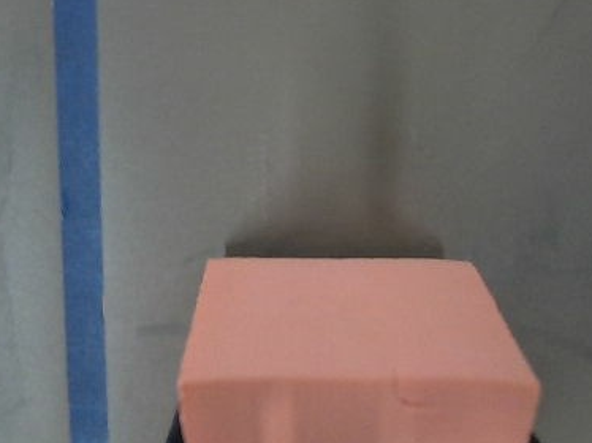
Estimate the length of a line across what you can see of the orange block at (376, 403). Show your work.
Real size ≈ 6.0 cm
Edge pixels: (181, 403), (537, 403)
Size in pixels = 537 - 181 = 356 px
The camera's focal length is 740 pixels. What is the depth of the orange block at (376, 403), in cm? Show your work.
Depth = focal length · real size / size in pixels = 740 · 6.0 / 356 = 12.5 cm
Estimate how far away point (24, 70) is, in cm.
17.2
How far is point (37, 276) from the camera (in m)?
0.183
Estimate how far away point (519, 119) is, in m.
0.173
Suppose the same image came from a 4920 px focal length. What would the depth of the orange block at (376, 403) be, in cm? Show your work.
Depth = focal length · real size / size in pixels = 4920 · 6.0 / 356 = 82.9 cm
